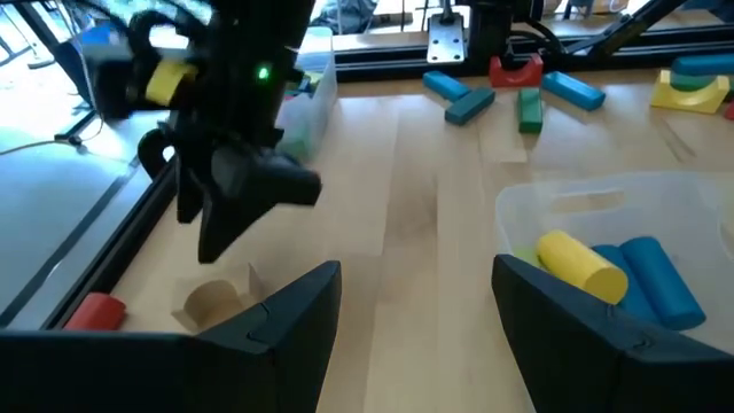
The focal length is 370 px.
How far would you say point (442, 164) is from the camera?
40.1 cm

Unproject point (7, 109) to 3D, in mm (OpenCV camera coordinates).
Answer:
(-2658, -736, 2696)

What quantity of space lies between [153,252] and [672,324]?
42.4cm

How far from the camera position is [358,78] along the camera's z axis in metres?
0.546

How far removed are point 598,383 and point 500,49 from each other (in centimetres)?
51.8

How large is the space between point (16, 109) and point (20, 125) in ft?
1.000

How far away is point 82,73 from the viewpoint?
2273mm

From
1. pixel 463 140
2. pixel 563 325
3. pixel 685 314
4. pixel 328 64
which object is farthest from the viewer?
pixel 328 64

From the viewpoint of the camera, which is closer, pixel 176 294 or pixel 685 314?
pixel 685 314

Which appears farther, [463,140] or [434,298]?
[463,140]

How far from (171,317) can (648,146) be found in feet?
1.599

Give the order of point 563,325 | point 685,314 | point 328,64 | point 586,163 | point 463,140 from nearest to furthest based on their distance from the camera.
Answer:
1. point 563,325
2. point 685,314
3. point 586,163
4. point 463,140
5. point 328,64

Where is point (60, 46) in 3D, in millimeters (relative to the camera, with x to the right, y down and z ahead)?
(-1821, -960, 2156)

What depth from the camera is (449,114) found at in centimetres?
44.5

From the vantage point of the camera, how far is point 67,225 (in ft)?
5.733

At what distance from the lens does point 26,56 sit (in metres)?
3.247

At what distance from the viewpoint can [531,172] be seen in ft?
1.234

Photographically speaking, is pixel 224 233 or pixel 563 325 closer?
pixel 563 325

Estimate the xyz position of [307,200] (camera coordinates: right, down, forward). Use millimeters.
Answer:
(-36, -6, 212)

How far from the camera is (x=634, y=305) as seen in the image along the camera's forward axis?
23.4cm

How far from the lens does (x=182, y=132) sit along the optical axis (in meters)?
0.248

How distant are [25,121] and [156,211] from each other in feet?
10.193

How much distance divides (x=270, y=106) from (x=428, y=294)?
7.17 inches
